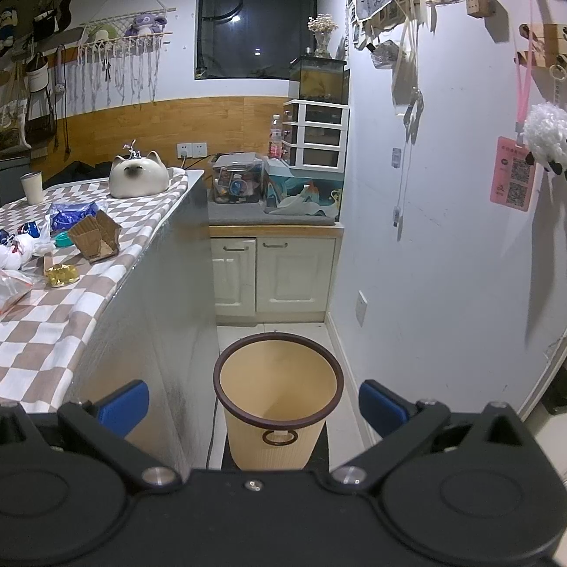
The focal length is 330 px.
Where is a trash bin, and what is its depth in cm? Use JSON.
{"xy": [279, 399], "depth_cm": 77.6}
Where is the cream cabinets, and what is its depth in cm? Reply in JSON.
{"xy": [276, 275], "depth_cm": 146.6}
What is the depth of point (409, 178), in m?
0.740
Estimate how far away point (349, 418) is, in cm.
111.9
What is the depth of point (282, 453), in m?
0.580
